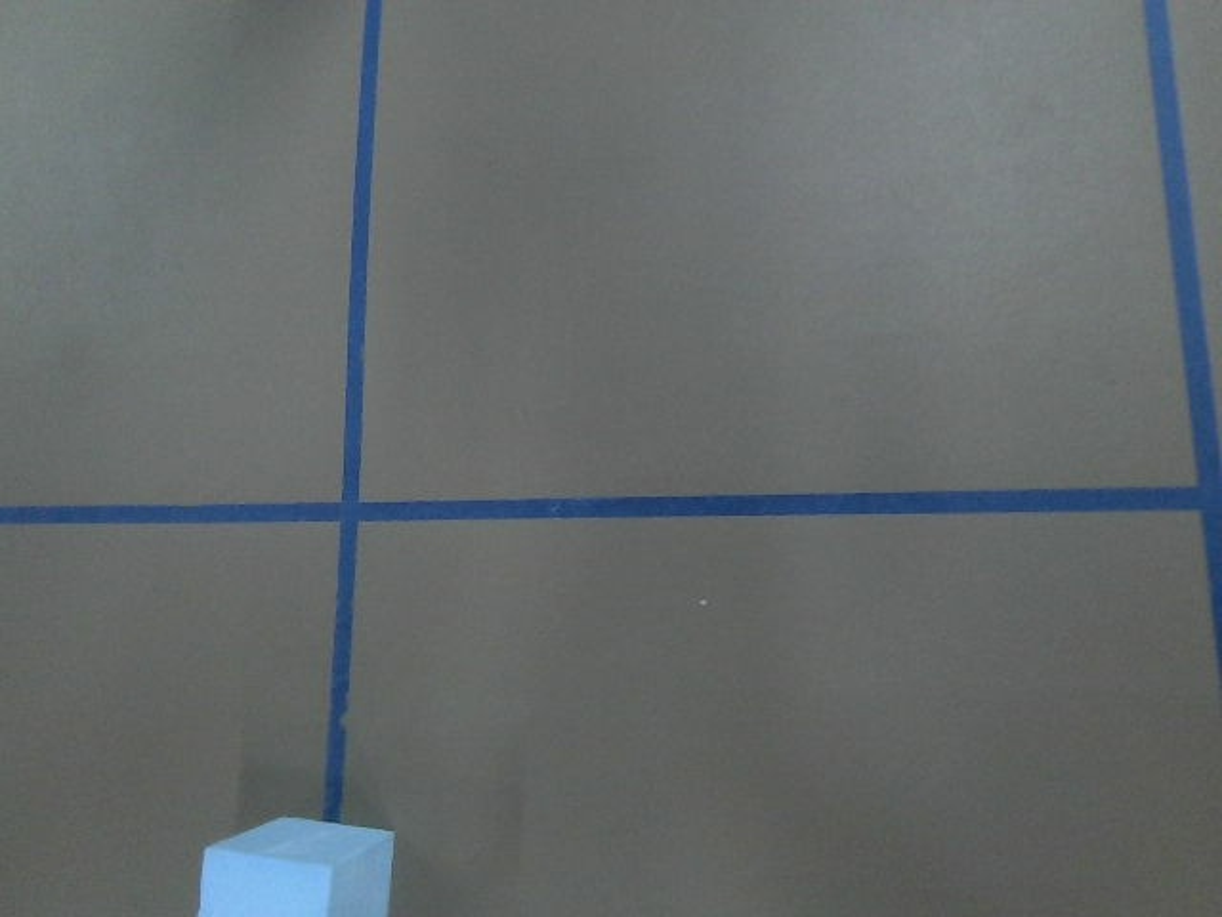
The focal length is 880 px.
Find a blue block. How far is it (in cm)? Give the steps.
Pixel: (294, 868)
Opposite edges: (203, 867), (390, 867)
Size in pixels = 390 - 203 = 187 px
True size ≈ 7.8 cm
Depth = focal length · true size / size in pixels = 880 · 7.8 / 187 = 36.7 cm
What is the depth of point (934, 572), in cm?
38.0
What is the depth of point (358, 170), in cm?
47.0
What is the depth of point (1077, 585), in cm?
36.9
